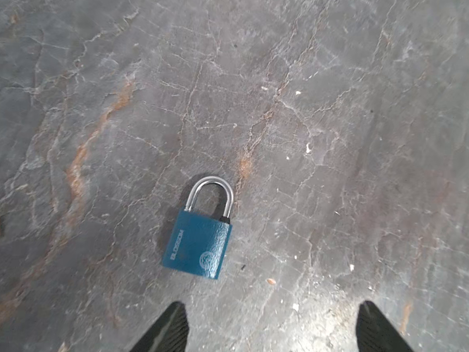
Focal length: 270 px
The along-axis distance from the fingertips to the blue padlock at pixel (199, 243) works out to 0.072 metres.
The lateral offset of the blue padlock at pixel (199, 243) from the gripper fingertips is 0.045 metres to the left.
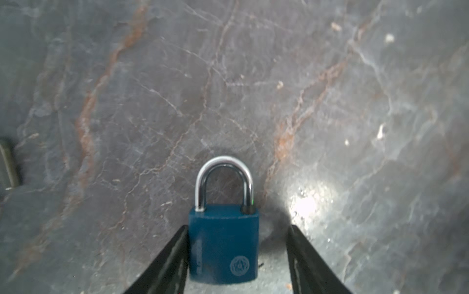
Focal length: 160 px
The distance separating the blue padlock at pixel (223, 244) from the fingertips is 0.014 metres.
